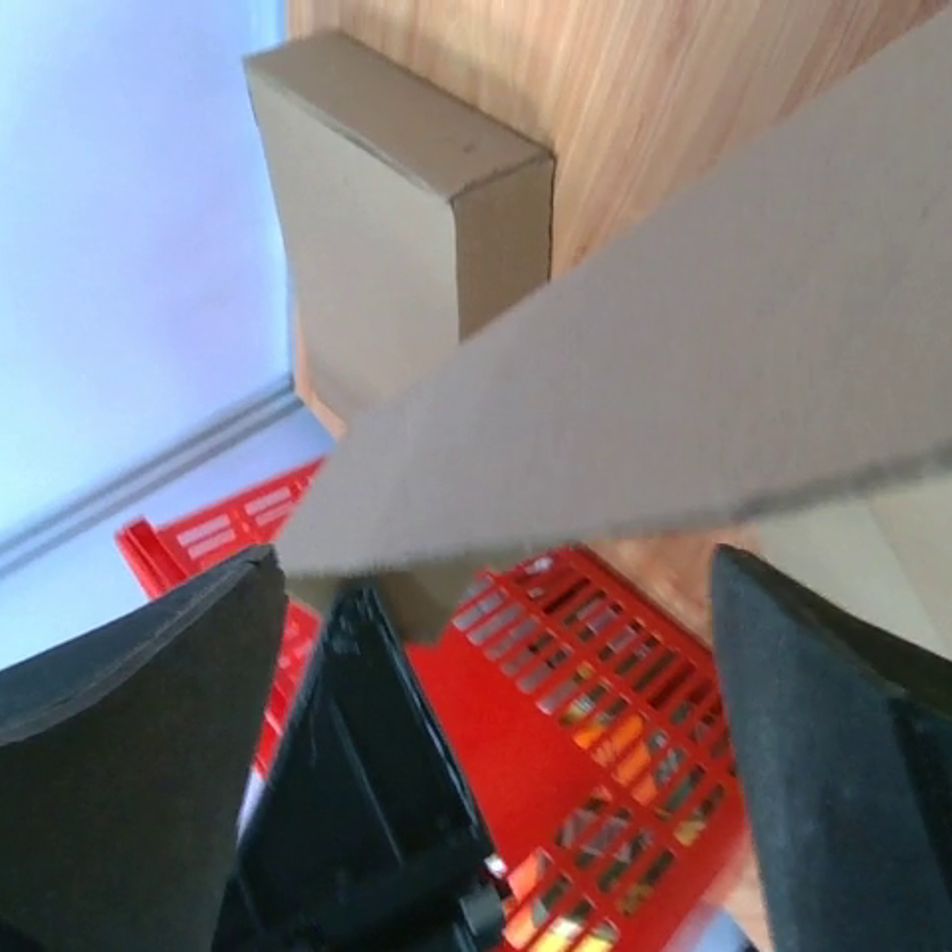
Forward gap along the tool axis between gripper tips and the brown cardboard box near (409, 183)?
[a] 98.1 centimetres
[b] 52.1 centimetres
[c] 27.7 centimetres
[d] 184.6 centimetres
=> c
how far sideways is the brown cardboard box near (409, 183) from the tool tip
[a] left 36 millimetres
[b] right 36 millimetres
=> a
